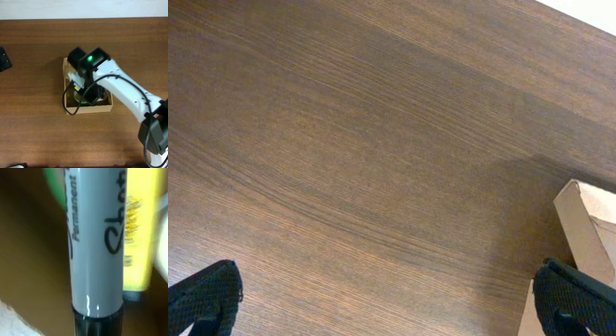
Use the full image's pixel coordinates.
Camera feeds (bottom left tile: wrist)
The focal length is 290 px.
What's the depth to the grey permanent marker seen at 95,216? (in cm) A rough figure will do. about 6 cm
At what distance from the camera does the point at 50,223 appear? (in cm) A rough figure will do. about 20 cm
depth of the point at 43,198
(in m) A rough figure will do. about 0.19 m
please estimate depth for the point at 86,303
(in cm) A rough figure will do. about 7 cm
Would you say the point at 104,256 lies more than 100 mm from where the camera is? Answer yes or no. no
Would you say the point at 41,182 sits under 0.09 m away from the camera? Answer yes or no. no
